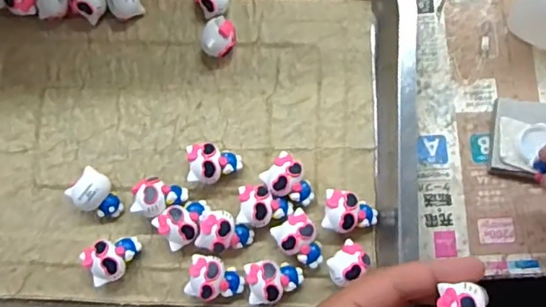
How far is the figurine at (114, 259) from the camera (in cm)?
35.1
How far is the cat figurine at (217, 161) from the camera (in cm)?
36.3
